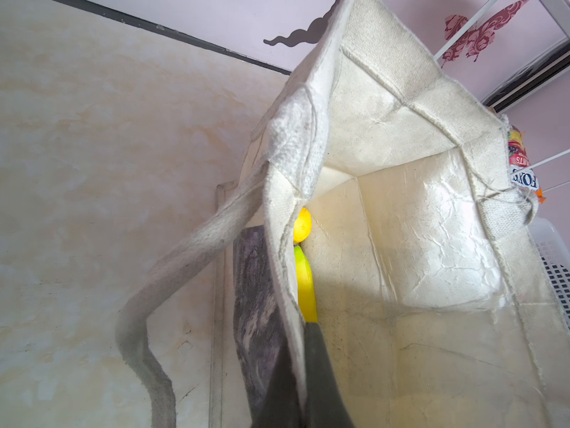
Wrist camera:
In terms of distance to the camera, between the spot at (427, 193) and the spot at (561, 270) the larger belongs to the spot at (561, 270).
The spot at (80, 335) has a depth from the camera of 263 millimetres.
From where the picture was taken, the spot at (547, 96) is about 615 millimetres away.
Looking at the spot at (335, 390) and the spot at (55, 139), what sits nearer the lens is the spot at (335, 390).
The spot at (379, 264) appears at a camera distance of 306 millimetres.
